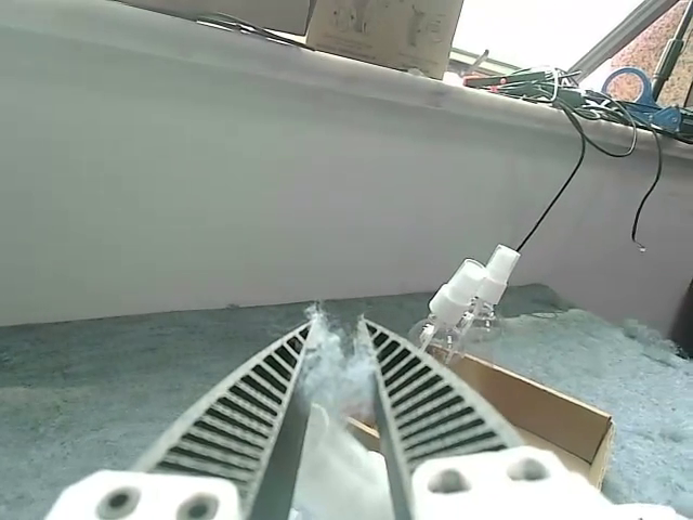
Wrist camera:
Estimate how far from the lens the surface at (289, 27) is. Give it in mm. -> Looks like 483 mm.
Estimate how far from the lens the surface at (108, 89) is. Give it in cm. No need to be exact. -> It's roughly 40 cm from the lens.
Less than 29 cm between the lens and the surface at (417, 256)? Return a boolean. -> False
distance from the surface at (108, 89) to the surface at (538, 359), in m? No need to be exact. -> I get 0.50 m.
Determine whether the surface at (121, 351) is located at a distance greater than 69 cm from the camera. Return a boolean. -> False
